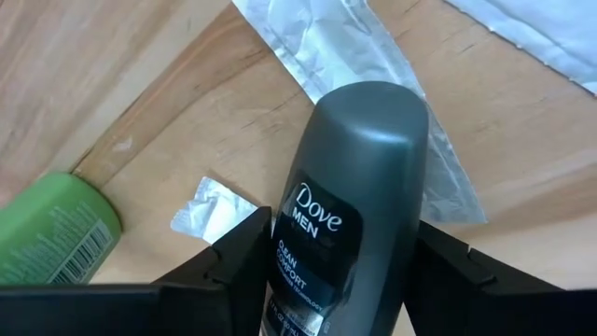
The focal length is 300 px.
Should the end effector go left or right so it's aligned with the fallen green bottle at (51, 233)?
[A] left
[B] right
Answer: [A] left
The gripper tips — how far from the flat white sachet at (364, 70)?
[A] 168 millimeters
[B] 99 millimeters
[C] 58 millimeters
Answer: [C] 58 millimeters
